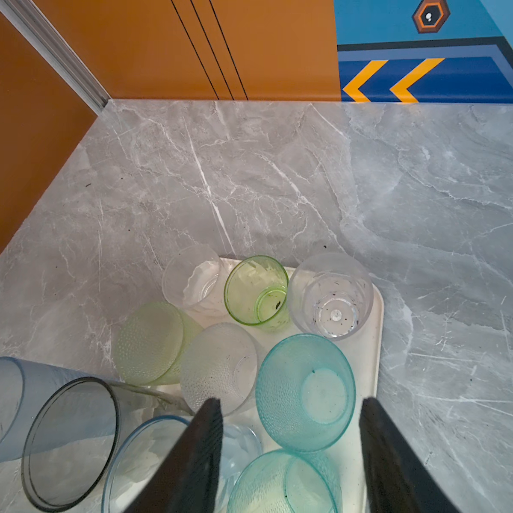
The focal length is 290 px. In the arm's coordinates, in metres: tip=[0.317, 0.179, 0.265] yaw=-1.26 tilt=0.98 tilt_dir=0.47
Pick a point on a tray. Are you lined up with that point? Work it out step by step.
Tray: at (360, 348)
Spot straight below the gripper: (335, 412)
Offset right in the picture ≈ 0.021 m
Offset up in the picture ≈ 0.062 m
Picture right, in the arm's axes = (cos(yaw), sin(yaw)) = (cos(-1.26), sin(-1.26)) = (0.306, -0.952)
Picture up, in the arm's axes = (-sin(yaw), cos(yaw)) = (0.952, 0.306)
Move = offset right × picture right + offset up × picture up = 0.021 × (0.306, -0.952) + 0.062 × (0.952, 0.306) = (0.065, -0.001) m
Target = tip + move = (0.317, 0.179) + (0.065, -0.001) = (0.382, 0.178) m
Distance to move = √(0.065² + (-0.001)²) = 0.065 m
Lined up (within 0.02 m)? 0.065 ≥ 0.02, so no
